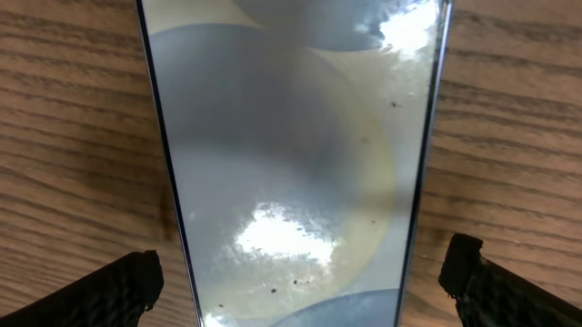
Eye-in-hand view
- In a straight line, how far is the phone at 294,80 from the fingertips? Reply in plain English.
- Distance from the claw tips to the phone at 294,80 is estimated at 5.9 centimetres.
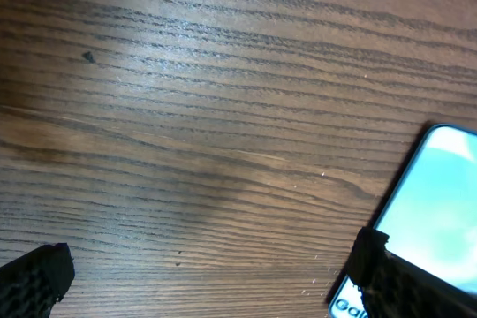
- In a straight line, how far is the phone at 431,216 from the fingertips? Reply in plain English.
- Distance from the claw tips to the phone at 431,216 is estimated at 20.5 centimetres.
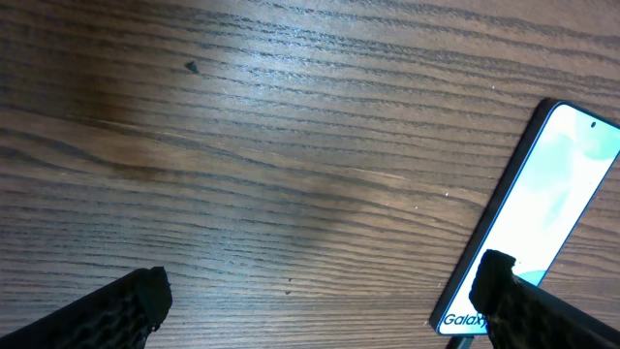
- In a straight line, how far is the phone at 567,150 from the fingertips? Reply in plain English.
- Distance from the claw tips to the phone at 567,150 is estimated at 17.3 centimetres.
